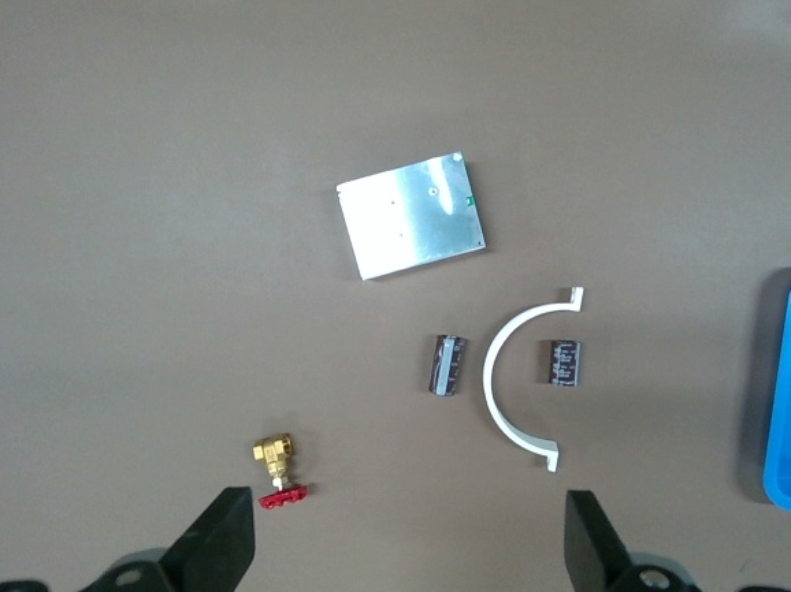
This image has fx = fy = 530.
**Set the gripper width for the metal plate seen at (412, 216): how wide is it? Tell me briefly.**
The metal plate seen at (412, 216) is roughly 13 centimetres across.

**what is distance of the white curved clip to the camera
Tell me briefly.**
The distance between the lens and the white curved clip is 57 centimetres.

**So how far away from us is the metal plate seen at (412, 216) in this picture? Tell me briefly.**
Measured from the camera, the metal plate seen at (412, 216) is 53 centimetres away.

